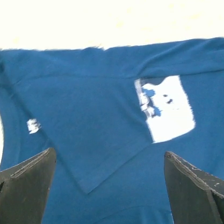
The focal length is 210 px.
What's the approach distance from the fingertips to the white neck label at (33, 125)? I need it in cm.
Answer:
About 13 cm
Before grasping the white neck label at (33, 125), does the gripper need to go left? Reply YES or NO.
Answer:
YES
